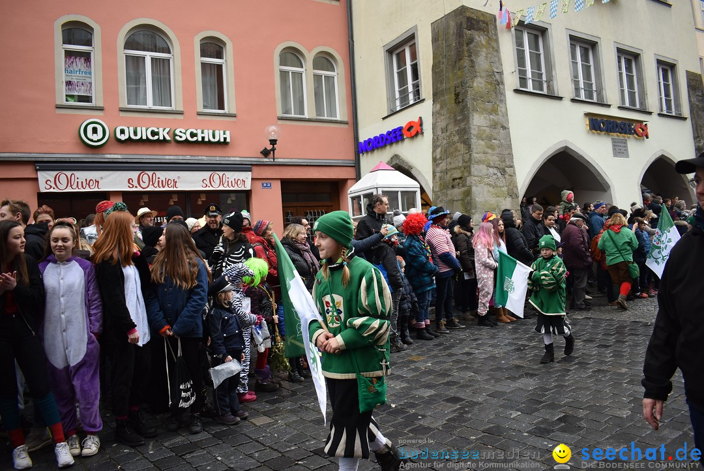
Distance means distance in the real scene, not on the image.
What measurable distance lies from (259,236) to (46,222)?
2538mm

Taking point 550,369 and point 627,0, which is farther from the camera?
point 627,0

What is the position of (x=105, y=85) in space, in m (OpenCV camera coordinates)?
(-5.96, -3.63, 12.10)

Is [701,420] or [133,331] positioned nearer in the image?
[701,420]

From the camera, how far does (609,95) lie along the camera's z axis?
15047 mm

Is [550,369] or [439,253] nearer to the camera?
[550,369]

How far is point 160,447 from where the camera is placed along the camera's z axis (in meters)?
4.13

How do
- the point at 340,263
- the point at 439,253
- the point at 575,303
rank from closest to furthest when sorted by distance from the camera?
1. the point at 340,263
2. the point at 439,253
3. the point at 575,303

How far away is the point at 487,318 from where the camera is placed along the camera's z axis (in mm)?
8695

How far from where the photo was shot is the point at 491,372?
5.79 metres

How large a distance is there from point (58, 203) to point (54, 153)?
3.82ft

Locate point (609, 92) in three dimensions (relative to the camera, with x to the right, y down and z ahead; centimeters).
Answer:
(775, -428, 1508)

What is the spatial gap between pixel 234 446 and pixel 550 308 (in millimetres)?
4000

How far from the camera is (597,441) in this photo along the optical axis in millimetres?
3783

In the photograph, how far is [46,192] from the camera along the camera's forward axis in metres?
11.4

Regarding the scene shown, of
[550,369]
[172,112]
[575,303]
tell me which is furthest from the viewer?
[172,112]

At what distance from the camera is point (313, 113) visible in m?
14.9

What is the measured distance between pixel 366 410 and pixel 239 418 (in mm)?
2138

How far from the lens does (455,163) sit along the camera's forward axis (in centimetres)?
1201

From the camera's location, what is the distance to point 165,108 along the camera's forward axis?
12.8 m

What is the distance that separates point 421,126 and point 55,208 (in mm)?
9133

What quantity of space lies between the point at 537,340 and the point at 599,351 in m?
0.89

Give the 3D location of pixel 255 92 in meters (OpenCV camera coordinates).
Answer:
(-2.67, -3.97, 13.91)
